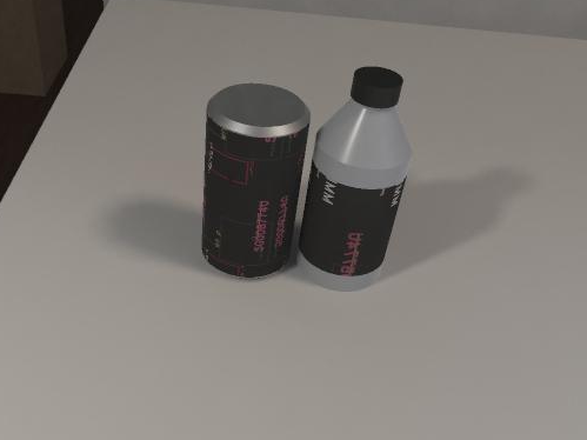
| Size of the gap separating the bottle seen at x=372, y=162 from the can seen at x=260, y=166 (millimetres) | 5 |
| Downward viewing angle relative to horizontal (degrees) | 36 |
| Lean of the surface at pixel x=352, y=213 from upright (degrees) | 0 |
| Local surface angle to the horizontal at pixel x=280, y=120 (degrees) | 2 |
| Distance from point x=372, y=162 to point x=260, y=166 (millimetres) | 69 |
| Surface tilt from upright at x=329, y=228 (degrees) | 0 |
